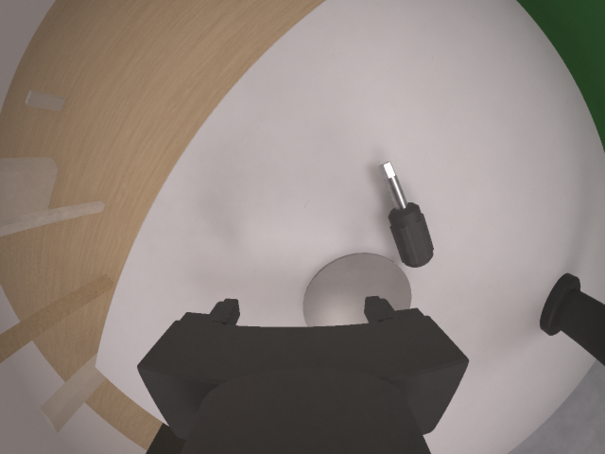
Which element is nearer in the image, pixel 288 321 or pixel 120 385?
pixel 288 321

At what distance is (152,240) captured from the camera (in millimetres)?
175

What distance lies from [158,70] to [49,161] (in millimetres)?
1258

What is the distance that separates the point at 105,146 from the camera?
42.44 inches

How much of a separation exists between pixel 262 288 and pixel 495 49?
1.061ft

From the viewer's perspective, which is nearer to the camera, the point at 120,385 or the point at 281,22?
the point at 120,385

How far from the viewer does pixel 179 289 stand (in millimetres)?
183

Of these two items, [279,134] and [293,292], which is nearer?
[279,134]

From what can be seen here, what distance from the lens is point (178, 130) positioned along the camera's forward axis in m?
1.059

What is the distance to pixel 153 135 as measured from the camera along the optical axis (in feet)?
3.497

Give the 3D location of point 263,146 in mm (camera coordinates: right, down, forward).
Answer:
(-28, -57, 159)

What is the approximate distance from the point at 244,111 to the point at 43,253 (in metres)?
2.751

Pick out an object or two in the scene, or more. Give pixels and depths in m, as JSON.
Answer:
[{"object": "screwdriver", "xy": [406, 223], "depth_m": 0.142}, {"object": "coaster", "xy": [351, 287], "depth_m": 0.172}]

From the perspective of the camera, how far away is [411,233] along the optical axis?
14.3cm

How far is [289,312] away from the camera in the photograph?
182 mm

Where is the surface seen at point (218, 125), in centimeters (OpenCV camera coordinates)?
(-6.2, -7.6, 15.7)

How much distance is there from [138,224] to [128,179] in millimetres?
283

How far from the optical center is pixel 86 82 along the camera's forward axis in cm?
98.3
